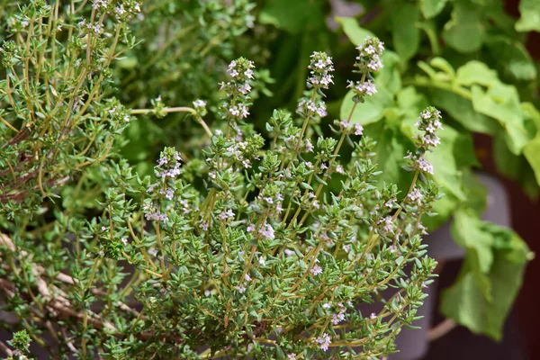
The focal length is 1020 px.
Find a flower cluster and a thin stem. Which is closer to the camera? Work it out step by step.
Flower cluster: pixel (425, 139), depth ≈ 54.3 cm
Thin stem: pixel (164, 110), depth ≈ 60.6 cm
Compare the depths: 54.3 < 60.6
Closer: flower cluster
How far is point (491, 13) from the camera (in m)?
0.871
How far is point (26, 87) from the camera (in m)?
0.562
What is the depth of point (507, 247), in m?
0.858
